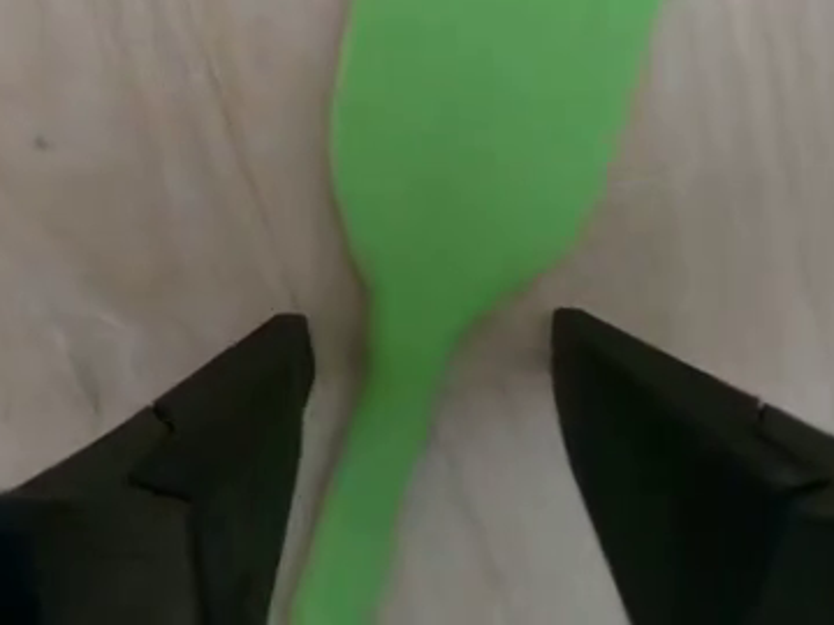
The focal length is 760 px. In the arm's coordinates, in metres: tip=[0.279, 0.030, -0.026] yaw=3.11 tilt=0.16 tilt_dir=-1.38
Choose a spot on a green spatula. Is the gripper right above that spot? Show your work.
Green spatula: pixel (499, 140)
Where the gripper would land: (423, 344)
Error right in the picture: about 0.007 m
Error up in the picture: about 0.031 m
Picture right, in the arm's axes = (cos(yaw), sin(yaw)) = (cos(3.11), sin(3.11)) = (-1.000, 0.032)
Picture up, in the arm's axes = (-sin(yaw), cos(yaw)) = (-0.032, -1.000)
Move = error right * picture right + error up * picture up = 0.007 * (-1.000, 0.032) + 0.031 * (-0.032, -1.000) = (-0.008, -0.031) m
Goal = tip + move = (0.279, 0.030) + (-0.008, -0.031) = (0.271, -0.001) m
Length of the move = sqrt((-0.008)^2 + (-0.031)^2) = 0.032 m
Lined up (within 0.02 m)? 0.032 >= 0.02, so no
